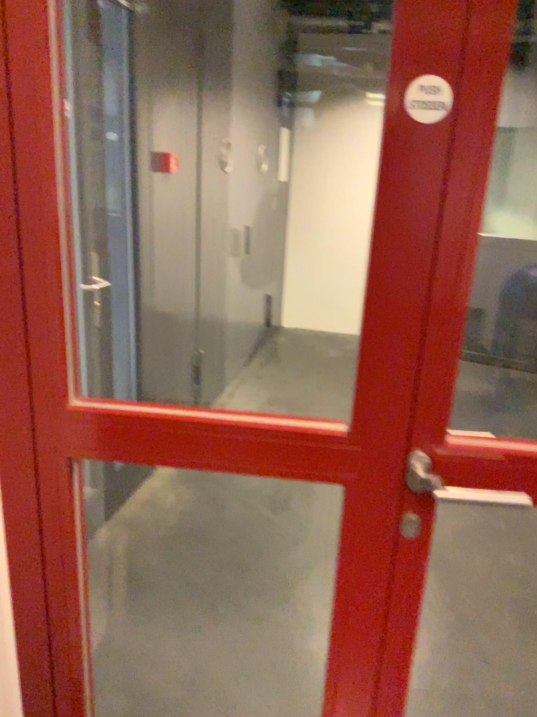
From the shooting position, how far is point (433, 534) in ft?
8.67

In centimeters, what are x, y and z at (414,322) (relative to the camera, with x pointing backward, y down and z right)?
(-88, -4, 22)

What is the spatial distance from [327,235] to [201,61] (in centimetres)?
174

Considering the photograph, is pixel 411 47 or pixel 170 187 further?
pixel 170 187

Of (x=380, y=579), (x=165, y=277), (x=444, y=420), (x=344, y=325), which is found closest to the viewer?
(x=444, y=420)

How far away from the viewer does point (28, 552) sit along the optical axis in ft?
3.63

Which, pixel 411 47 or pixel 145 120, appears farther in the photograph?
pixel 145 120

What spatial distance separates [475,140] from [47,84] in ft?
2.02

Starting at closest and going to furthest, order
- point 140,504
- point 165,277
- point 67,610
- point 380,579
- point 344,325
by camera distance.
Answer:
1. point 380,579
2. point 67,610
3. point 344,325
4. point 140,504
5. point 165,277

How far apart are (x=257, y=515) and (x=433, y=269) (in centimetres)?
203

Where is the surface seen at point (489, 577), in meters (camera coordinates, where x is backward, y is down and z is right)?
(-2.36, 0.90, 0.88)

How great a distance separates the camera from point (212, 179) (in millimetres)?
3398

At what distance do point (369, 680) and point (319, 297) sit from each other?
1236 mm

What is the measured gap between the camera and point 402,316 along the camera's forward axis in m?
0.88

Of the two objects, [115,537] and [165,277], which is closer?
[115,537]

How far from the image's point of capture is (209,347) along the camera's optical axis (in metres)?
3.73

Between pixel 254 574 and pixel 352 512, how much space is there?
1430 mm

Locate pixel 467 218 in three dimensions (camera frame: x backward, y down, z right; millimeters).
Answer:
(-811, -180, 273)

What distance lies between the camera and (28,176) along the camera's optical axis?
898mm

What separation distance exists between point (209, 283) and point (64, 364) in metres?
2.63

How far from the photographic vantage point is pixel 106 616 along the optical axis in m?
2.05

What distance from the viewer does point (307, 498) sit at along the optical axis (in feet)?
9.25

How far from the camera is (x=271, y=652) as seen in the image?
76.0 inches
